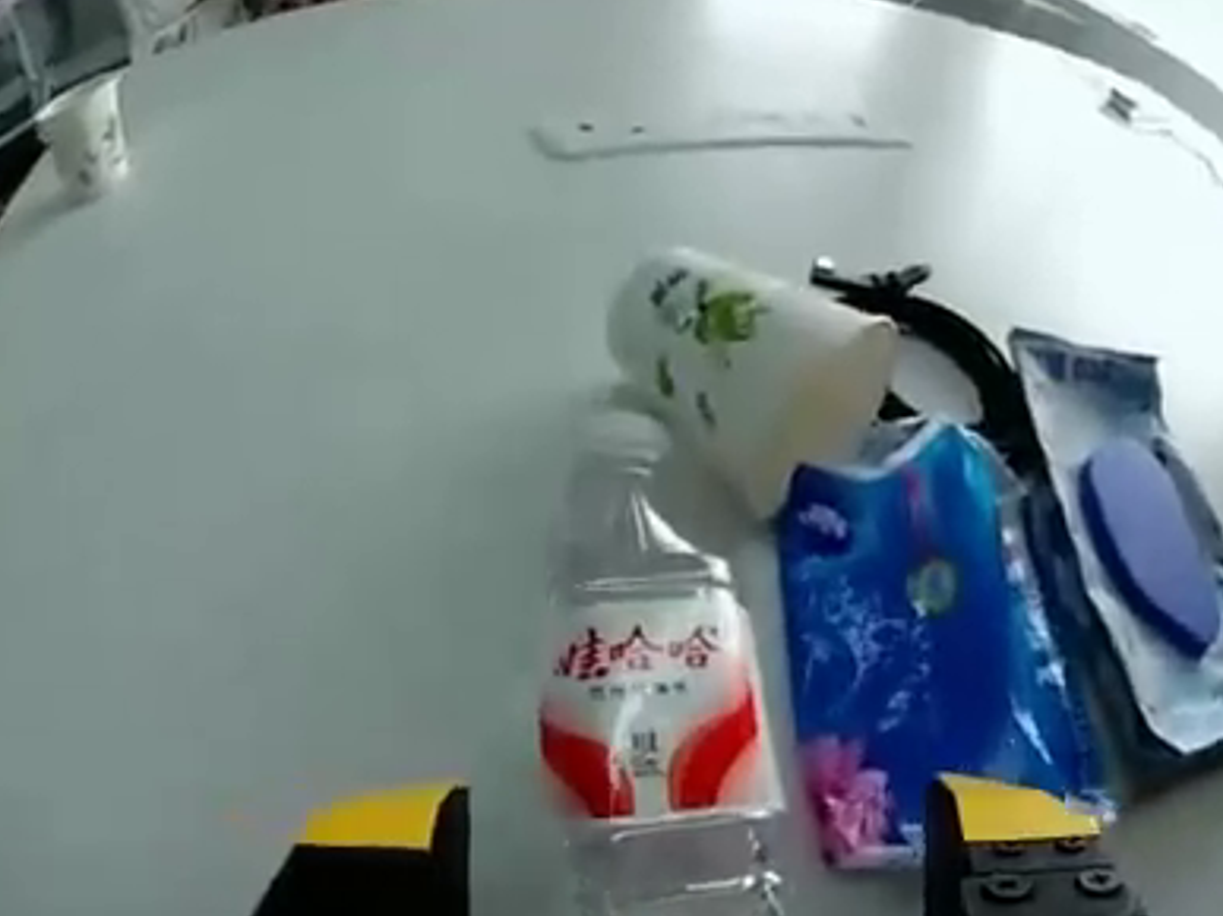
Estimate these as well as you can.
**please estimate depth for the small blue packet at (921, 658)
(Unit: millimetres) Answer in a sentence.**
Measured from the camera, the small blue packet at (921, 658) is 187 mm away.

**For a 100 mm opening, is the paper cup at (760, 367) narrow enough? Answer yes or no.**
Yes.

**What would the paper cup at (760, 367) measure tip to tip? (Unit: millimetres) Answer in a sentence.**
Measured end to end, the paper cup at (760, 367) is approximately 92 mm.

